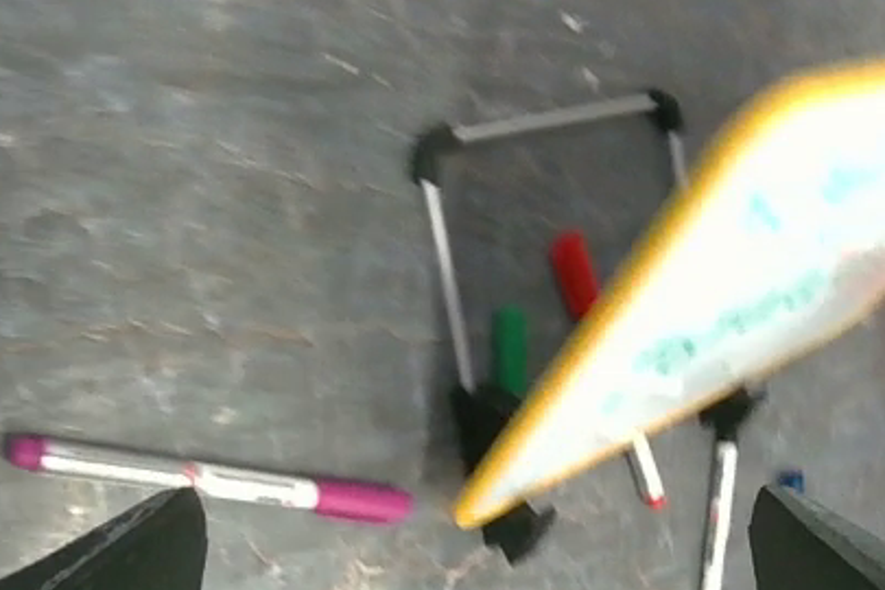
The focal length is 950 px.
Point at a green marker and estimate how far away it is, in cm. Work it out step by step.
Position in the image: (510, 320)
Endpoints: (509, 307), (509, 392)
Apparent size = 392 - 307 = 85 px
Physical size: about 3.5 cm
Distance from the camera = focal length * physical size / apparent size = 950 * 3.5 / 85 = 39.1 cm
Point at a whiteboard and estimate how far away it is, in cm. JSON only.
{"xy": [864, 156], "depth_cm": 27.4}
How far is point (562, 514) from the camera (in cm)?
42.9
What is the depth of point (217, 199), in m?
0.311
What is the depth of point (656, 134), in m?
0.449
